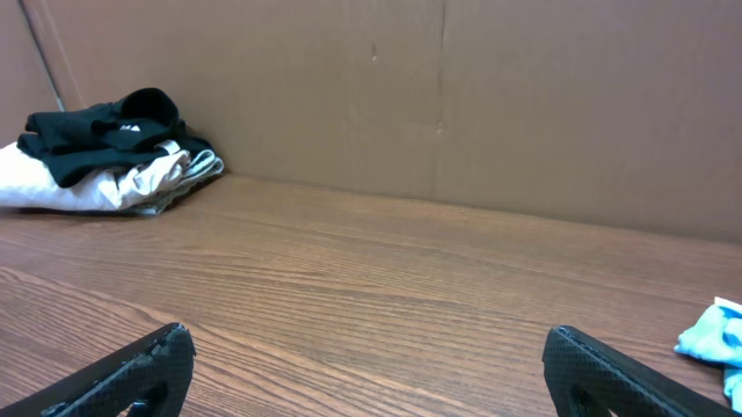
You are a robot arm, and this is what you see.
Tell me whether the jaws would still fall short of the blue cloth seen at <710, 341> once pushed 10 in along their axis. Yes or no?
No

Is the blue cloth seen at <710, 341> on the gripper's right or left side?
I'd say right.

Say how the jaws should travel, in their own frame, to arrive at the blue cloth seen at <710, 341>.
It's 11.5 in to the right, 6.5 in down and 6.8 in forward in the gripper's frame.

